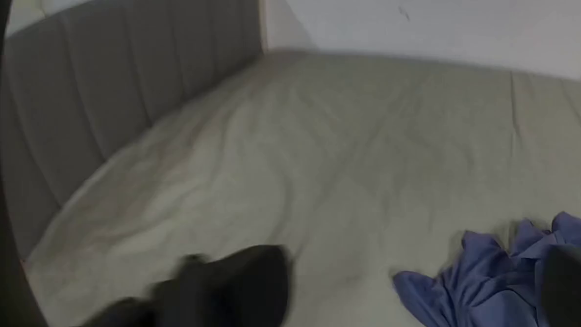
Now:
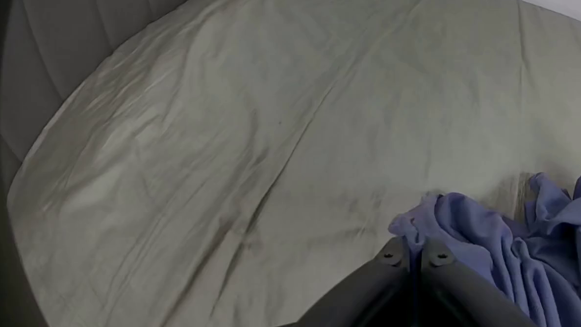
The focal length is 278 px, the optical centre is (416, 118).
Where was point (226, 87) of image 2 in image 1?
[262, 162]
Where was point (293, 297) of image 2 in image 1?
[324, 321]
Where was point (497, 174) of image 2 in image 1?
[490, 223]
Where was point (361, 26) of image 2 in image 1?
[372, 110]
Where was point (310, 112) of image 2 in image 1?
[334, 183]
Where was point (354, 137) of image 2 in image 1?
[370, 201]
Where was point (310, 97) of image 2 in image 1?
[333, 171]
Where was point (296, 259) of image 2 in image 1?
[327, 293]
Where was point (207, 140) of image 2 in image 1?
[249, 204]
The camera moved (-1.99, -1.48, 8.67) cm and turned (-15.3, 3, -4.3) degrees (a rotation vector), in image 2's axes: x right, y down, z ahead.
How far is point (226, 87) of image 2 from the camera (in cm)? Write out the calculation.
Match in image 1: (262, 162)
Lens distortion: too large to triangulate
Depth: about 34.7 cm
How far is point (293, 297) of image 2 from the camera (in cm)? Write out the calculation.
Match in image 1: (324, 321)
Lens distortion: too large to triangulate
Depth: about 19.5 cm
